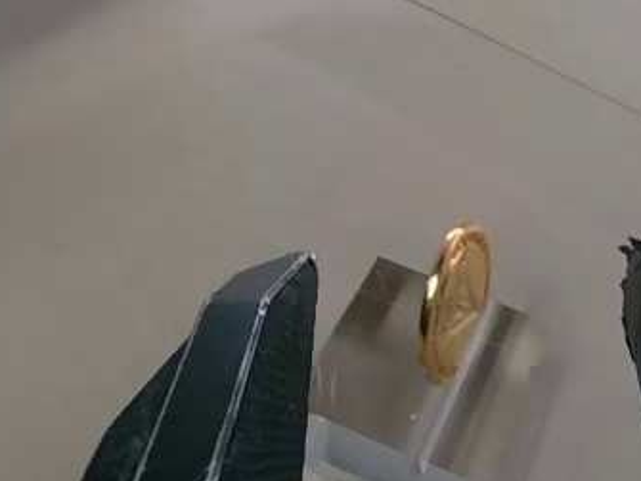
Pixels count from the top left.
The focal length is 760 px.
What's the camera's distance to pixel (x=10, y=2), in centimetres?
Roughly 20.3 centimetres from the viewpoint.
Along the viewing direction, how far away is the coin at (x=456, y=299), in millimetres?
123 millimetres.
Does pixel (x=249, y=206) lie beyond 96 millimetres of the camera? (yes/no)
yes
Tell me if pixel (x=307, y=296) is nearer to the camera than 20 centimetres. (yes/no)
yes
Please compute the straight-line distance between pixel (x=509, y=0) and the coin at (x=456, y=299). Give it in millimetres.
They're about 117 millimetres apart.
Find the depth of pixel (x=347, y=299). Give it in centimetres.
13.9 centimetres from the camera.
